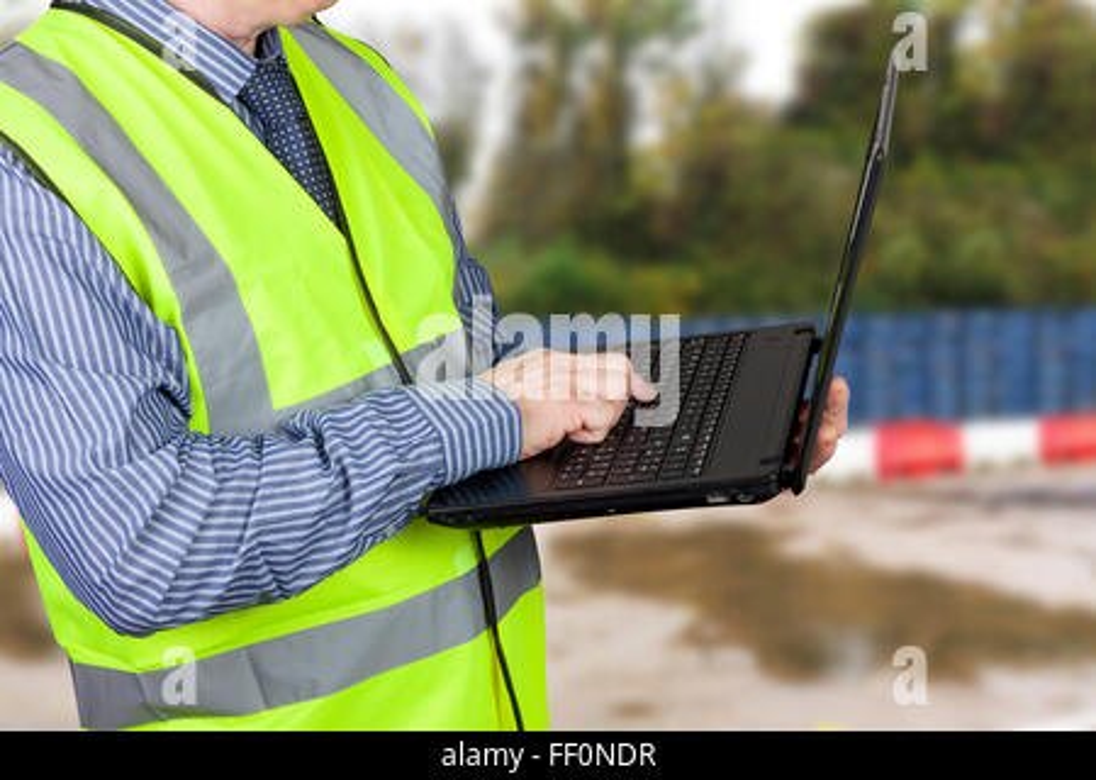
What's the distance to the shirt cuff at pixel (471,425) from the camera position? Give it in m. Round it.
1.2
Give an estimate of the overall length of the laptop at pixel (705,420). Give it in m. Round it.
0.3
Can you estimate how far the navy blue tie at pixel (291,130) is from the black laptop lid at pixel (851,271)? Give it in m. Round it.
0.4
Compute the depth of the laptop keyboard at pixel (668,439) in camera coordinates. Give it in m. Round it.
1.2
